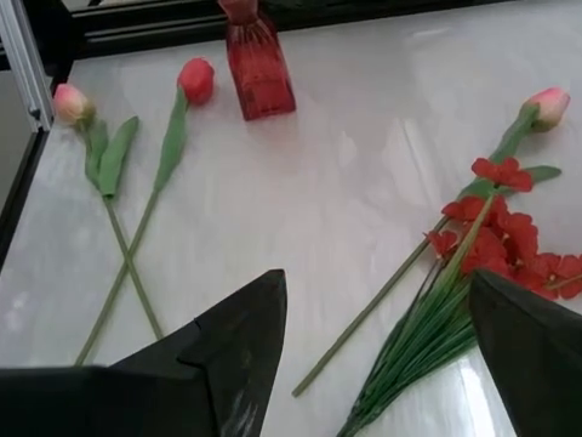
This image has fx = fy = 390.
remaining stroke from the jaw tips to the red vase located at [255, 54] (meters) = 0.27
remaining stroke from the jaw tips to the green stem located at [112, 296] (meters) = 0.16
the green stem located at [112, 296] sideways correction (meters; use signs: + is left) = +0.19
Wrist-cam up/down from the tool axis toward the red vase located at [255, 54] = up
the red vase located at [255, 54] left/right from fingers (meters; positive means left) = +0.09
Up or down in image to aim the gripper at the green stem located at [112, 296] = down
